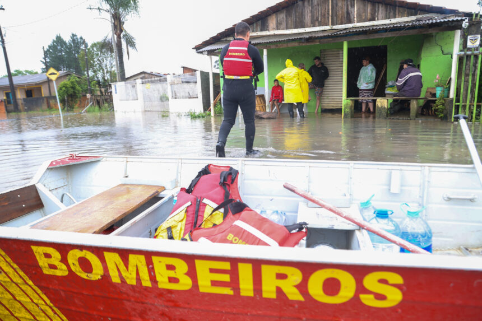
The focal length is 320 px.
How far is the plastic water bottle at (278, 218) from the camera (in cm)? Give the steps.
Edge pixels: (268, 215), (286, 219)
Real size: about 16.6 cm
Size in pixels = sqrt((286 - 268)^2 + (219 - 215)^2) = 18 px
Depth = focal length * real size / size in pixels = 320 * 16.6 / 18 = 295.1 cm
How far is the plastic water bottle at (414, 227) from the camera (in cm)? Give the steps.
Edge pixels: (401, 203), (432, 252)
Real size: about 41.9 cm
Size in pixels = sqrt((432 - 401)^2 + (252 - 203)^2) = 58 px
Depth = focal length * real size / size in pixels = 320 * 41.9 / 58 = 231.2 cm
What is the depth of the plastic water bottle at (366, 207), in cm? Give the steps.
Edge pixels: (373, 194), (368, 221)
Real size: about 23.7 cm
Size in pixels = sqrt((373 - 368)^2 + (221 - 194)^2) = 27 px
Depth = focal length * real size / size in pixels = 320 * 23.7 / 27 = 280.9 cm
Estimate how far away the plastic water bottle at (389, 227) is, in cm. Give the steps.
Edge pixels: (384, 208), (384, 251)
Real size: about 32.9 cm
Size in pixels = 251 - 208 = 43 px
Depth = focal length * real size / size in pixels = 320 * 32.9 / 43 = 244.8 cm
